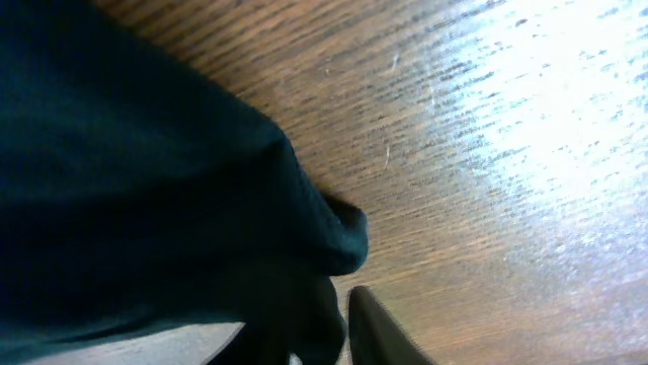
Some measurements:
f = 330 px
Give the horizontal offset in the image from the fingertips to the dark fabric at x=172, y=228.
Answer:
Close to 1.6 in left.
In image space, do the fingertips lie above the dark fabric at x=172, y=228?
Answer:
No.
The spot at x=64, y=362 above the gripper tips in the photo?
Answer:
No.
